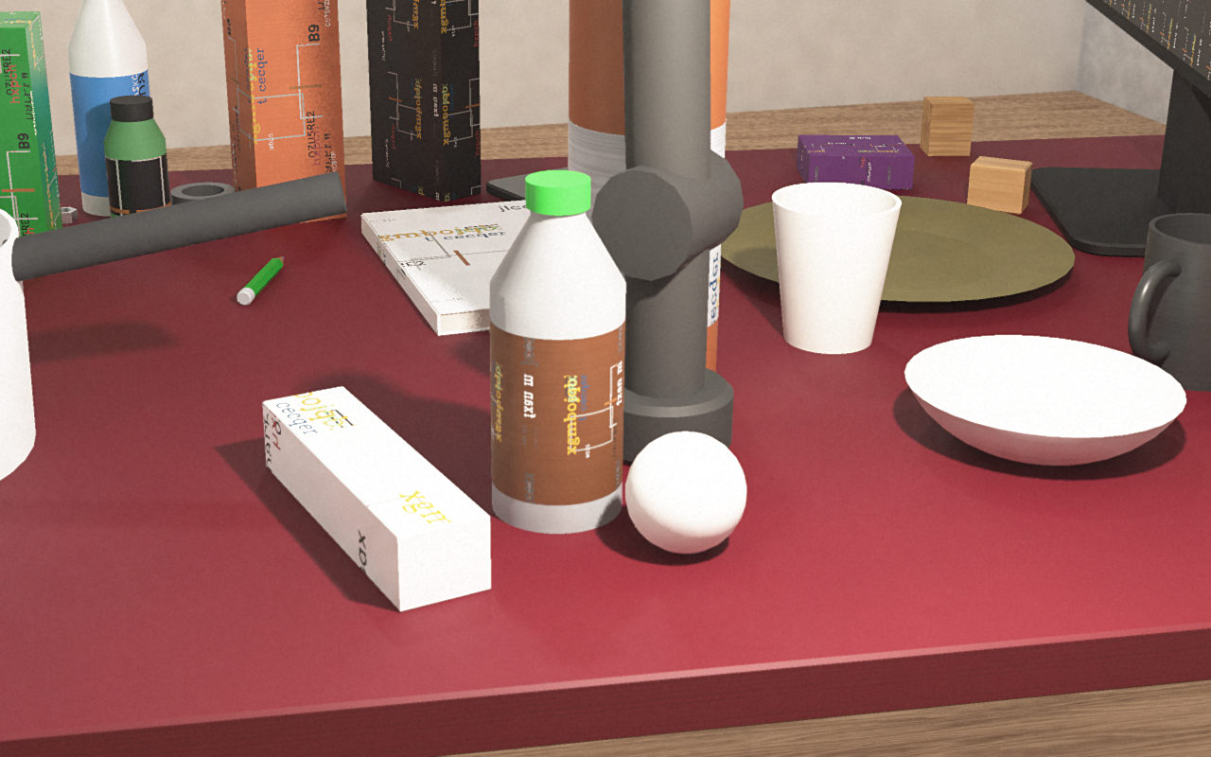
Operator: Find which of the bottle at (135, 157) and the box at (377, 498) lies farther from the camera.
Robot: I think the bottle.
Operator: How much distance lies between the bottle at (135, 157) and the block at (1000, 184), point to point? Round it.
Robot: Somewhere around 26 inches.
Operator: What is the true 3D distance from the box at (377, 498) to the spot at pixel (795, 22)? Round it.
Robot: Roughly 170 inches.
